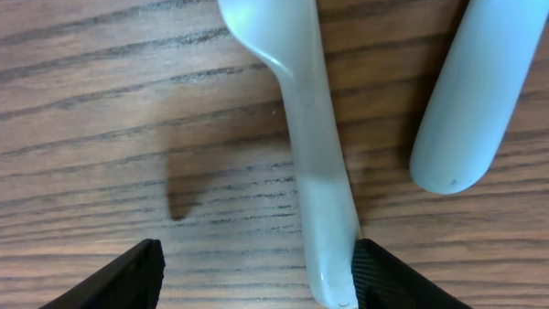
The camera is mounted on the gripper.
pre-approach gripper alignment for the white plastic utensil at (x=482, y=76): 0.06 meters to the right; 0.06 meters up
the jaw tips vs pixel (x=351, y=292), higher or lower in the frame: higher
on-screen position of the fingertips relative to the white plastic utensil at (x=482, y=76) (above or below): below
